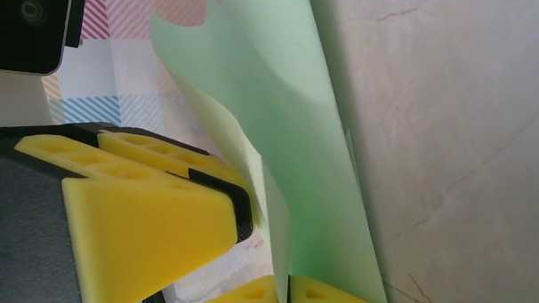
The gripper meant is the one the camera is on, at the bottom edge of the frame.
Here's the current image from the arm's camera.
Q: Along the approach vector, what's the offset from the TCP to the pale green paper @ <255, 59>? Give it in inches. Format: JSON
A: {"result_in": 1.3}
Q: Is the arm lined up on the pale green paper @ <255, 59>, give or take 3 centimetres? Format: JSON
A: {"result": false}
